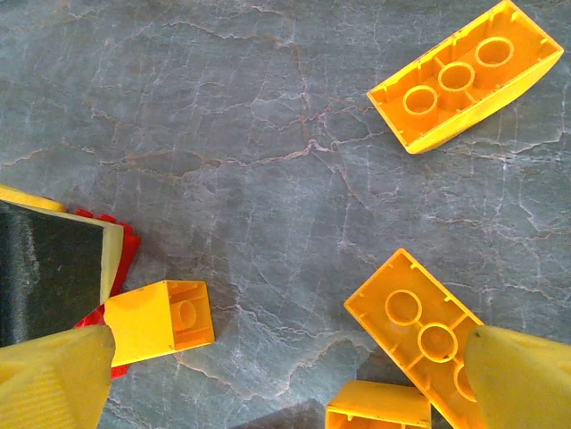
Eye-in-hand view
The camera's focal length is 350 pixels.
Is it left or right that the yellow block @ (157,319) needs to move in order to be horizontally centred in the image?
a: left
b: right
b
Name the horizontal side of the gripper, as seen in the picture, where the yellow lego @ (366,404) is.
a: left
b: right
b
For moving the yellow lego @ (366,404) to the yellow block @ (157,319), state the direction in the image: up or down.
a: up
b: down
a
